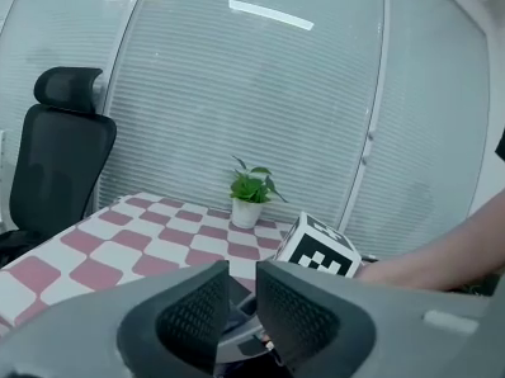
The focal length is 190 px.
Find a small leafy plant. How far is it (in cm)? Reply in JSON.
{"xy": [253, 184], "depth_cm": 62.4}
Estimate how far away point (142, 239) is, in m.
0.41
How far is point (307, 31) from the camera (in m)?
0.66
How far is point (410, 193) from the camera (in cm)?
77.2
